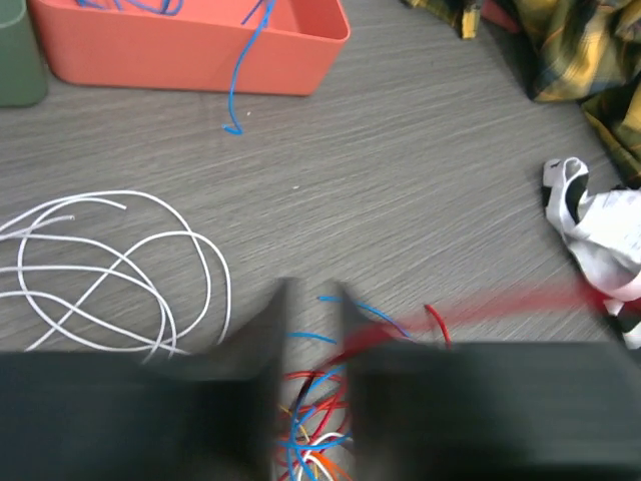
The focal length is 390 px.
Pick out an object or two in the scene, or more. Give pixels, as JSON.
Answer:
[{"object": "loose white cable", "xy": [110, 260]}]

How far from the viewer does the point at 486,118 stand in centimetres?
39.3

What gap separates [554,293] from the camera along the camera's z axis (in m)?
0.348

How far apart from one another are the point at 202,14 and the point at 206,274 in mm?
200

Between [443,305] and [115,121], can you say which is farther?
[443,305]

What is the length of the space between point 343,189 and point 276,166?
0.170 feet

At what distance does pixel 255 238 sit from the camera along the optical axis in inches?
9.90

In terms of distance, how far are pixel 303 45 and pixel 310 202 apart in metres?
0.102

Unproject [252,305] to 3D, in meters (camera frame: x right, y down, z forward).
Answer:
(-0.041, 0.037, 0.236)

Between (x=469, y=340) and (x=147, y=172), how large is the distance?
0.821ft

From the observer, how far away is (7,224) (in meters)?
0.199

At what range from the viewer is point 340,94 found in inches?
12.75

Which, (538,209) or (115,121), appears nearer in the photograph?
(115,121)

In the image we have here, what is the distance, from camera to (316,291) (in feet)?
0.840

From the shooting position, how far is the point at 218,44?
23.4 centimetres

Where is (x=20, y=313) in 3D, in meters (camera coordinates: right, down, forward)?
(-0.146, 0.034, 0.189)

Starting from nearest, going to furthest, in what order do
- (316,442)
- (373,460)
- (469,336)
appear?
(373,460) < (316,442) < (469,336)

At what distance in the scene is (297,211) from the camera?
10.64 inches
